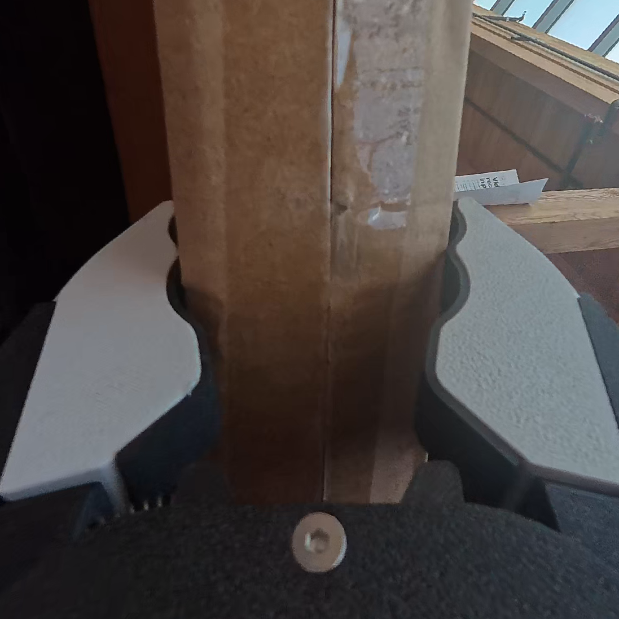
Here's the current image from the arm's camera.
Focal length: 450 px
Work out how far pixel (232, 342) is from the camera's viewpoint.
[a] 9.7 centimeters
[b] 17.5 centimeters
[a] 9.7 centimeters
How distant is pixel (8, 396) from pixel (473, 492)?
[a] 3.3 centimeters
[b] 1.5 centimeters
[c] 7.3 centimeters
[c] 7.3 centimeters
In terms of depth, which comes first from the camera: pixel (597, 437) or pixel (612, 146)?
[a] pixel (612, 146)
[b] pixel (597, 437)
[b] pixel (597, 437)
